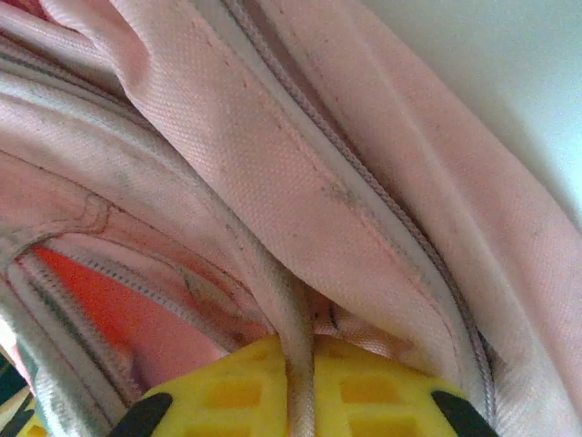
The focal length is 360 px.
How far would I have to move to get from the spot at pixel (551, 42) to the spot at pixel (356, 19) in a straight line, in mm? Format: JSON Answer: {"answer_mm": 40}
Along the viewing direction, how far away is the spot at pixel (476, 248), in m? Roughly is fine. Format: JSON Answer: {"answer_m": 0.08}
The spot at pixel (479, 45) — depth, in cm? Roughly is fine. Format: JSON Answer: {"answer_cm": 8}
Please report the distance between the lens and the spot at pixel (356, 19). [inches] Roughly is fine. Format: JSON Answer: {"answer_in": 3}
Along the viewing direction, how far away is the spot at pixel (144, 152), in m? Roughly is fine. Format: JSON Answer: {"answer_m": 0.09}
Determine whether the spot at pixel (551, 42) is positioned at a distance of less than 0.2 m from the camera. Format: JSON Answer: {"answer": true}
